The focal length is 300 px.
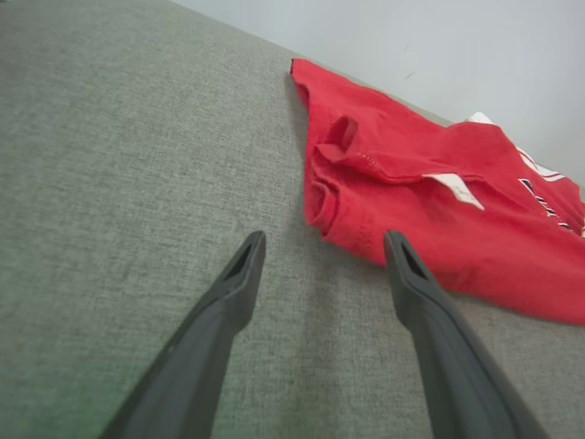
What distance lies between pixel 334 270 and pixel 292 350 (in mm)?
40

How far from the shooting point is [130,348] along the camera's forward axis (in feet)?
0.31

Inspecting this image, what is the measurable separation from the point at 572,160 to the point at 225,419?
0.92 meters

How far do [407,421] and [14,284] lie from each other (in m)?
0.14

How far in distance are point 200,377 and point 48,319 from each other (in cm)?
6.0

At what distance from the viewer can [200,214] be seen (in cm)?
12.7

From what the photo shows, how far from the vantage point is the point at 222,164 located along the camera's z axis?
148 mm

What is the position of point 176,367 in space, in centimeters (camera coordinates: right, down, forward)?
(-2.4, 3.0, 6.3)

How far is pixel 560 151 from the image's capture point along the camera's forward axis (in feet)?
2.08

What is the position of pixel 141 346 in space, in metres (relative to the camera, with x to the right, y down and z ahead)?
(-0.047, 0.039, 0.096)

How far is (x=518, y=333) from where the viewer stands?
0.508 ft

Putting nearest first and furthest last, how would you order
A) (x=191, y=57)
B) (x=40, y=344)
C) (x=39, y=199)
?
(x=40, y=344) → (x=39, y=199) → (x=191, y=57)

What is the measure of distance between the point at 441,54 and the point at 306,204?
509mm

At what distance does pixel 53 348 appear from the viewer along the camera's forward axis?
0.09m

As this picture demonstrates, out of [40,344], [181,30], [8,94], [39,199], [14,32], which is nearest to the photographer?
[40,344]

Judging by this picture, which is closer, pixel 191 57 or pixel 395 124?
pixel 191 57

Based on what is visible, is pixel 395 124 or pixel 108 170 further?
pixel 395 124

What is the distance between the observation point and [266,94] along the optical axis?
0.676ft

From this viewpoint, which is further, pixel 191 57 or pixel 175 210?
pixel 191 57

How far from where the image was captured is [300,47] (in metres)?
0.48

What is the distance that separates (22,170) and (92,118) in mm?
38

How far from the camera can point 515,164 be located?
0.25 m

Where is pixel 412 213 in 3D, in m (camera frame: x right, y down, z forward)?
(0.070, -0.004, 0.169)
